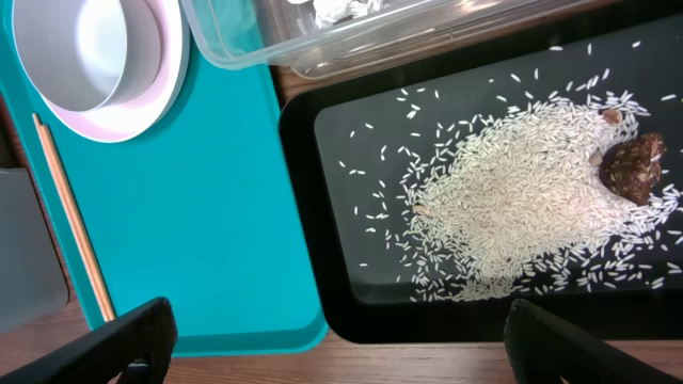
<question>need to line up on the bowl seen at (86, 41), how much each way
(in millimeters) Leave out the unit. Positive means right and up.</question>
<answer>(-234, 66)</answer>
<question>Whether the shallow black rectangular tray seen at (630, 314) is to the gripper's right.</question>
<answer>yes</answer>
<question>How far past the fingertips, in the pointing direction, is the shallow black rectangular tray? (in millimeters) Leave out the unit.</question>
<answer>94</answer>
<question>Should the TCP slide left or right to align with the small brown food scrap seen at (632, 160)?</question>
<answer>right</answer>
<question>Measured only along the gripper's pointing direction, how far away from the fingertips is the bowl? (in millimeters) Leave out the unit.</question>
<answer>272</answer>
